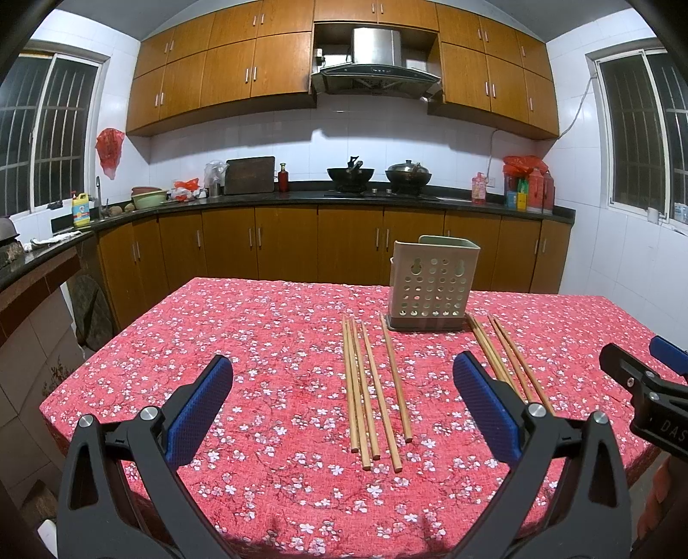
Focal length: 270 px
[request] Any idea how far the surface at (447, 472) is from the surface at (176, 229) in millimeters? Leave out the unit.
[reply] 1870
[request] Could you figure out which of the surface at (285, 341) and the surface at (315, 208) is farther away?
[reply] surface at (315, 208)
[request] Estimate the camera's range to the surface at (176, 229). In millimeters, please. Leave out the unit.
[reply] 1508
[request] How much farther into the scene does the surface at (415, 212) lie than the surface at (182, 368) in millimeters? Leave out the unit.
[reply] 1195
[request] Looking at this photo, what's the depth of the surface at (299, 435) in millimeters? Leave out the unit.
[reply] 222
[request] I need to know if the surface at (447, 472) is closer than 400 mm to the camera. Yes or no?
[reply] yes
